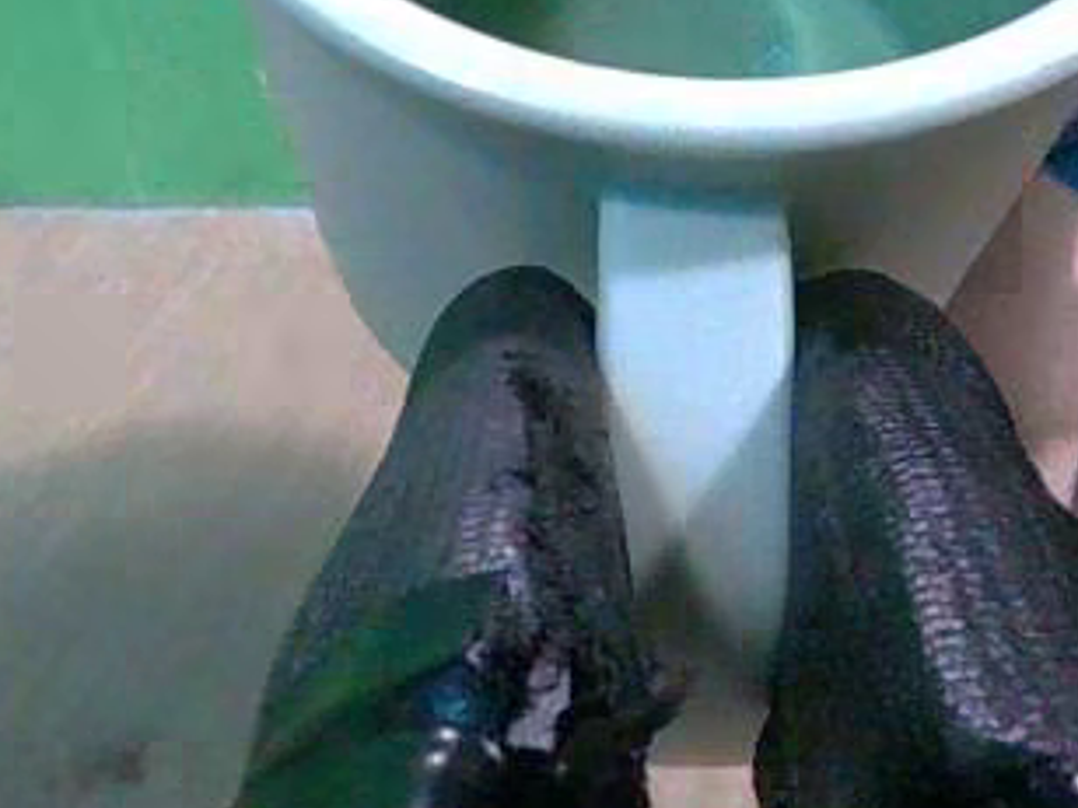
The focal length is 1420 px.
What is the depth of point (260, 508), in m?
0.264
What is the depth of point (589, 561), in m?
0.066
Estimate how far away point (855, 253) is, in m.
0.091
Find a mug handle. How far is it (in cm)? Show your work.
Location: (694, 274)
Opposite edges: (696, 201), (696, 746)
Span in pixels = 746 - 201 = 545 px
Actual span ≈ 3.3 cm
Distance from the camera = focal length · actual span / span in pixels = 1420 · 3.3 / 545 = 8.6 cm
